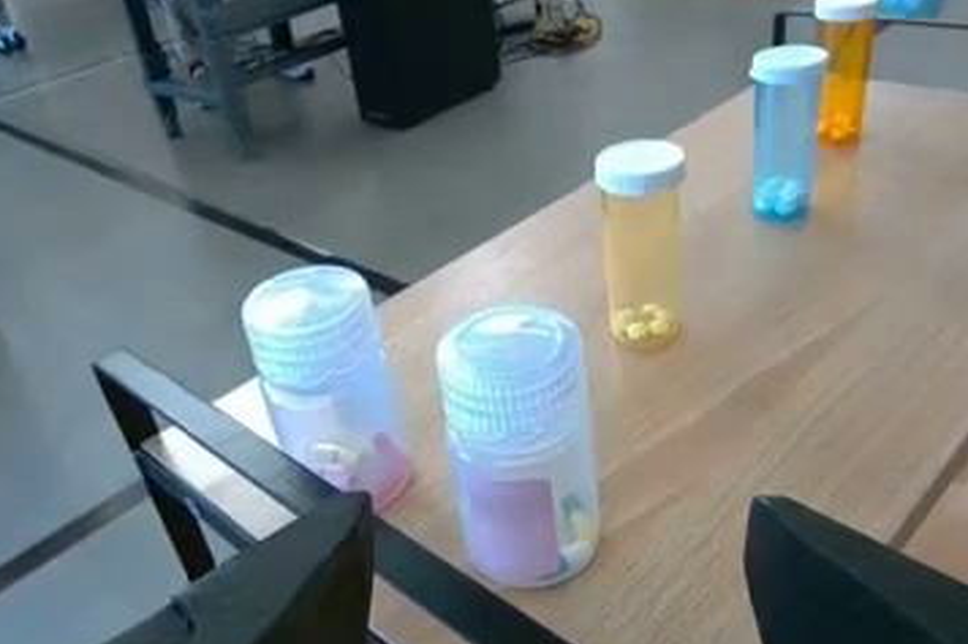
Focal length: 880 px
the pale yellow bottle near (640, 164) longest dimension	6 cm
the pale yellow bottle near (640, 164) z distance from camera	26 cm
